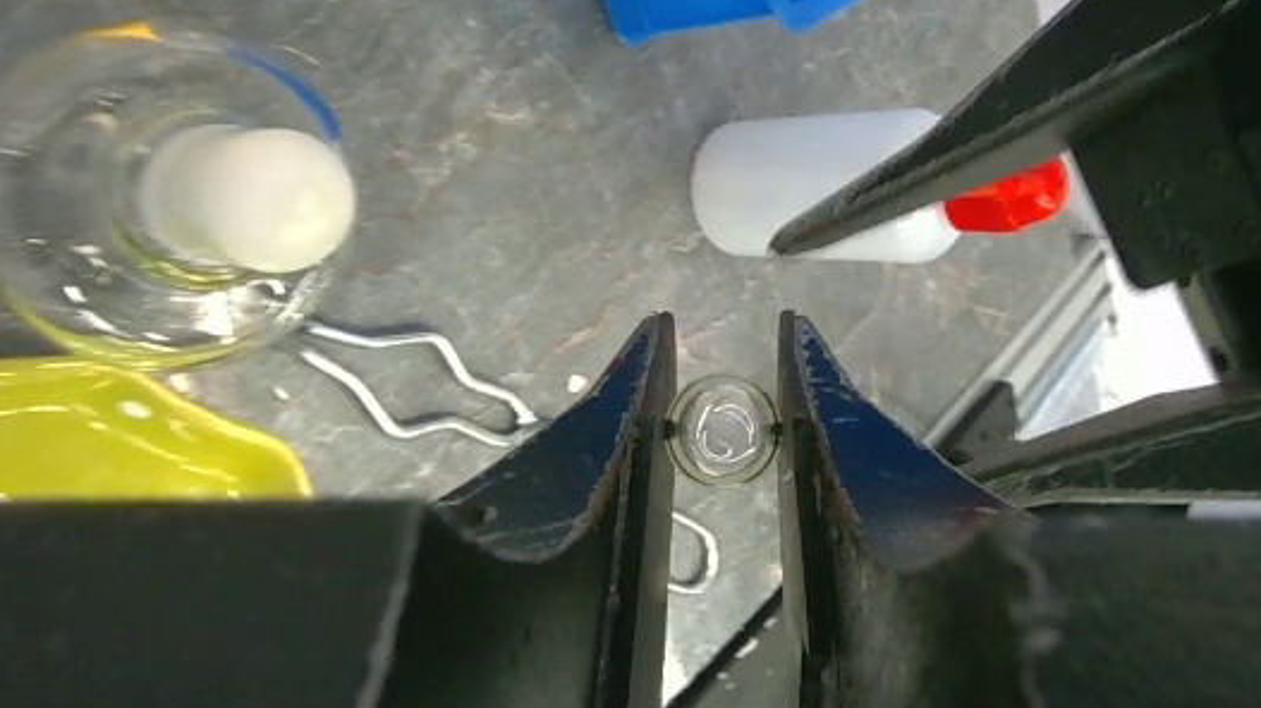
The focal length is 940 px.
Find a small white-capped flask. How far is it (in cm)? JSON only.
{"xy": [163, 206], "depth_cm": 17.9}
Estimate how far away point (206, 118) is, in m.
0.195
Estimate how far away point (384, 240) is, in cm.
29.2
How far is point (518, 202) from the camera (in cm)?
33.0
